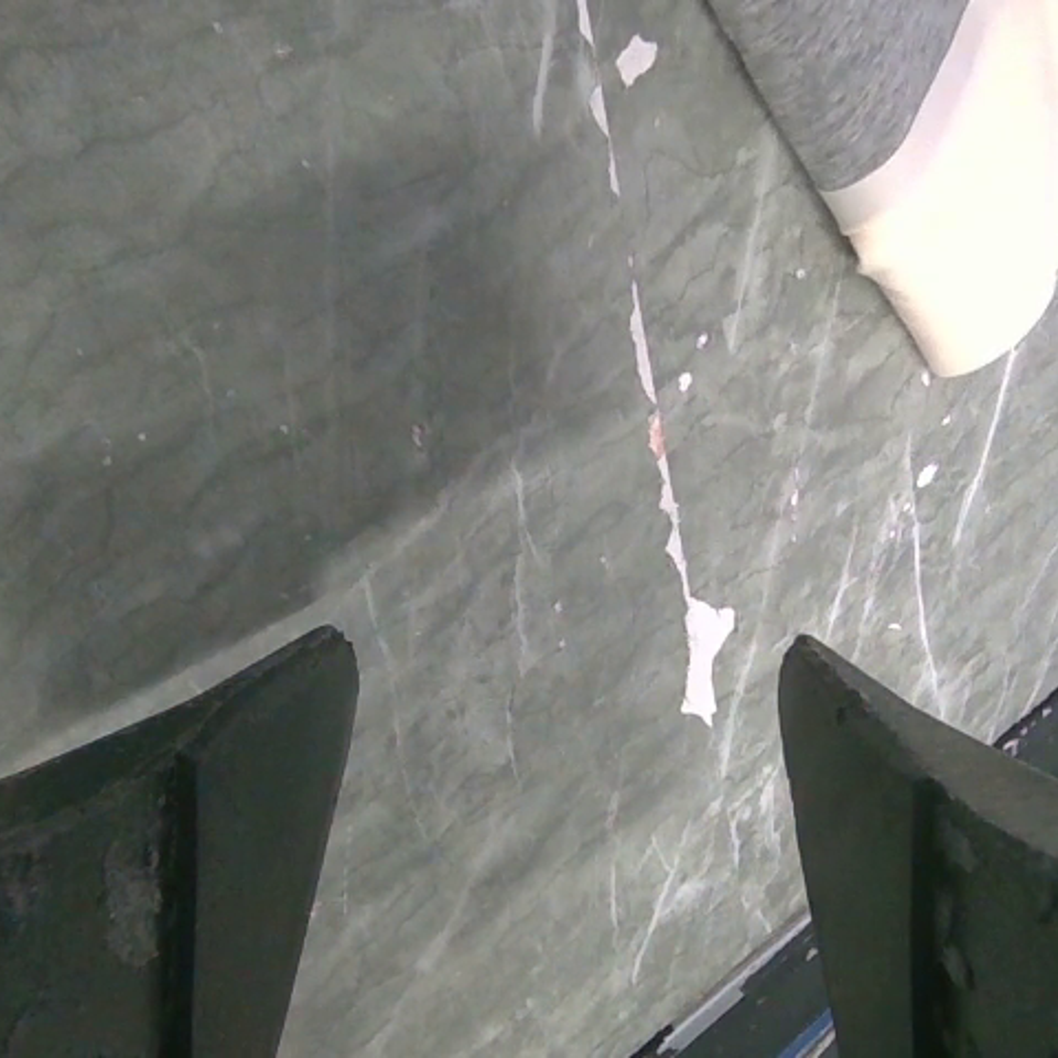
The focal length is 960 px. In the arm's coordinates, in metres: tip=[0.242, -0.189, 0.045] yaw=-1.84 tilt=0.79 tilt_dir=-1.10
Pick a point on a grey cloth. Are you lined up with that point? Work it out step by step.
Grey cloth: at (840, 56)
Where the gripper would land if it went straight down: (451, 568)
Offset right in the image ≈ 0.073 m
Offset up in the image ≈ 0.089 m
Image right, in the arm's axes = (cos(yaw), sin(yaw)) = (cos(-1.84), sin(-1.84)) = (-0.266, -0.964)
Image up, in the arm's axes = (-sin(yaw), cos(yaw)) = (0.964, -0.266)
Move = offset right × image right + offset up × image up = 0.073 × (-0.266, -0.964) + 0.089 × (0.964, -0.266) = (0.066, -0.094) m
New position = tip + move = (0.242, -0.189) + (0.066, -0.094) = (0.308, -0.283) m
Distance to move = √(0.066² + (-0.094)²) = 0.115 m
Lined up (within 0.02 m)? 0.115 ≥ 0.02, so no
